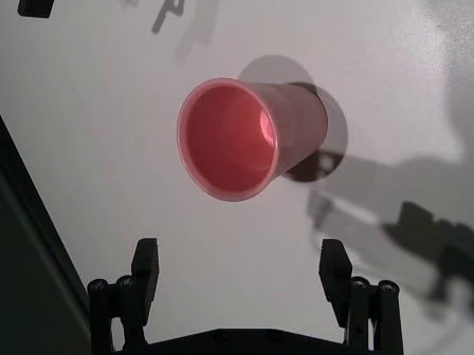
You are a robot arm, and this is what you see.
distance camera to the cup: 288 millimetres
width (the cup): 59 millimetres
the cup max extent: 94 millimetres
